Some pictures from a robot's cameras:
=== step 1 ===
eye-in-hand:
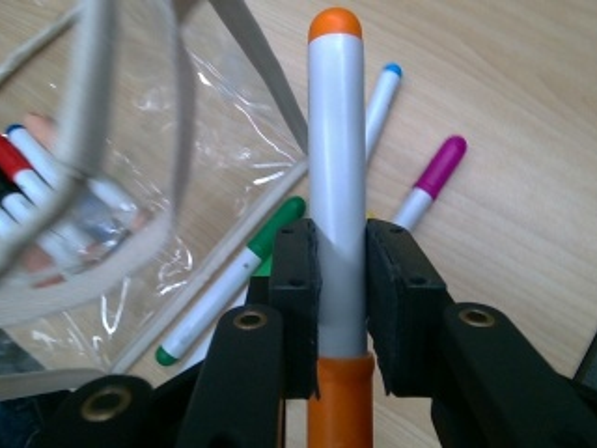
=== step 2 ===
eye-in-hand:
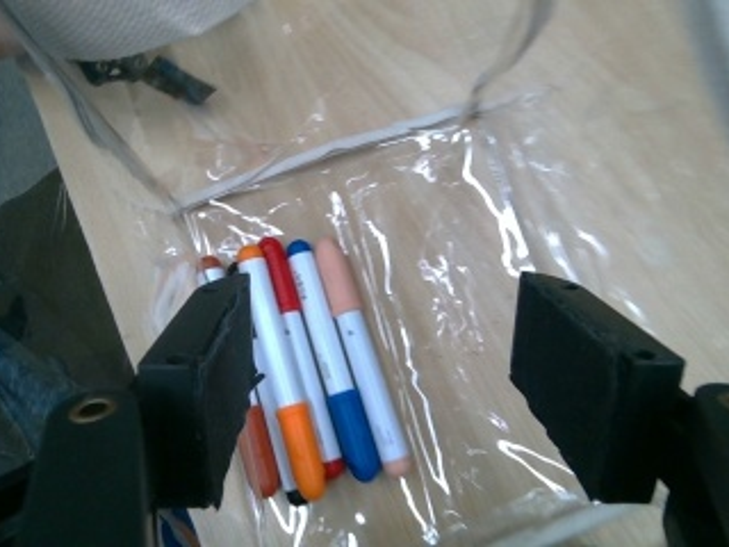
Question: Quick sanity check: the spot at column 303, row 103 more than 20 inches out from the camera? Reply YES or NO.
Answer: NO

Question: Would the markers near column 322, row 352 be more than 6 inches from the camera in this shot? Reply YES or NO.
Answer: YES

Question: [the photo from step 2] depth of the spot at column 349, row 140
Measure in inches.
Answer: 12 inches

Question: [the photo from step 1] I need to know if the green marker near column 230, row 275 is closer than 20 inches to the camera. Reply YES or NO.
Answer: YES

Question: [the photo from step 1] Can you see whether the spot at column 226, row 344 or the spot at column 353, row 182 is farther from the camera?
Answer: the spot at column 353, row 182

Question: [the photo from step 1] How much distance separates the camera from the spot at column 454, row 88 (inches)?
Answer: 11 inches

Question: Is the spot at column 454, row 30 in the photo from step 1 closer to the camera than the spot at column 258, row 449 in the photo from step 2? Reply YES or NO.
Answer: NO

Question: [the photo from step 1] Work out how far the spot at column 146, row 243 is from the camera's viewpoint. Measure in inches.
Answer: 11 inches

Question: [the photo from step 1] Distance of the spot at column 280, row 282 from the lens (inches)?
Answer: 3 inches

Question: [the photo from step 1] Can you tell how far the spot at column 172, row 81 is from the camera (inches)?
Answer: 12 inches

